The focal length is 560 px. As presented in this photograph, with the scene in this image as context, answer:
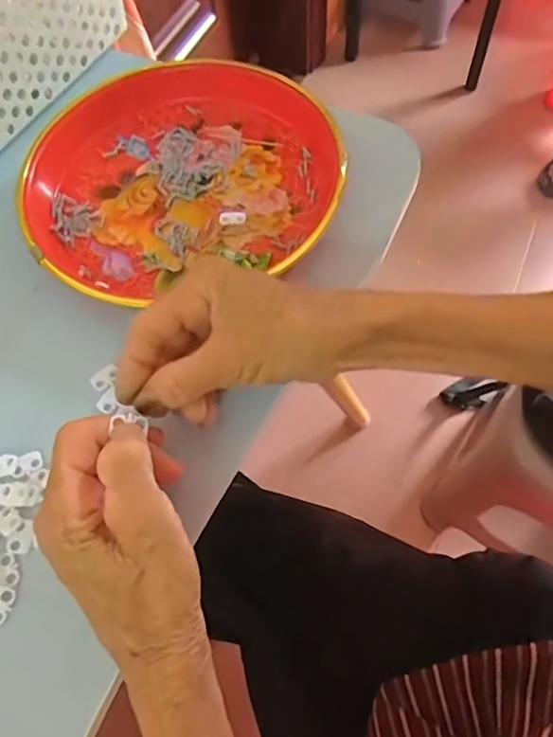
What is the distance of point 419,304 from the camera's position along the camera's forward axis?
274 mm

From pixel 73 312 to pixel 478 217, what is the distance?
1226 millimetres

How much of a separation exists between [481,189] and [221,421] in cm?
124.9

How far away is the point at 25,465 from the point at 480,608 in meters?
0.35

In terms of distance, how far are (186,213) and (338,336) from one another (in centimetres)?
17.9

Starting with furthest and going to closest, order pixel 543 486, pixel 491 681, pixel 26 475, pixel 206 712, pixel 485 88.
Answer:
pixel 485 88 → pixel 543 486 → pixel 491 681 → pixel 26 475 → pixel 206 712

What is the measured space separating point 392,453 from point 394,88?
118.4cm

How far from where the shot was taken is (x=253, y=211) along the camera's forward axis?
1.275ft

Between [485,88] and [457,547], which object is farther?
[485,88]

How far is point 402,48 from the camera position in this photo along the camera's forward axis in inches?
63.90

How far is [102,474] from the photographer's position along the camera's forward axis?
0.24 m

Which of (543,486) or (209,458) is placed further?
(543,486)

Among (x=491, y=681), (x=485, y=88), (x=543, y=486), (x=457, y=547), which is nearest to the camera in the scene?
(x=491, y=681)

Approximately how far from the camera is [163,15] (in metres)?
1.17

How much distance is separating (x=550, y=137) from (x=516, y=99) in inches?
6.46

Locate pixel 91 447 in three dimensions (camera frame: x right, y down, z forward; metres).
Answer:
(-0.085, 0.036, 0.256)

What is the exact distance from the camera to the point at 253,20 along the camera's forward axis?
4.877 ft

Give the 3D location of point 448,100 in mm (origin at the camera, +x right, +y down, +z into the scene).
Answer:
(467, -727, 1512)

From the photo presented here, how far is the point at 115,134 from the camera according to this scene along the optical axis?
0.43m

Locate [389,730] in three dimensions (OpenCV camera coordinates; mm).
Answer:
(72, 231, 355)

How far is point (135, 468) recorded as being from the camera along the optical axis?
23.9 centimetres

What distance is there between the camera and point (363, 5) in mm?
1560

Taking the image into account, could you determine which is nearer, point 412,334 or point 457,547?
point 412,334
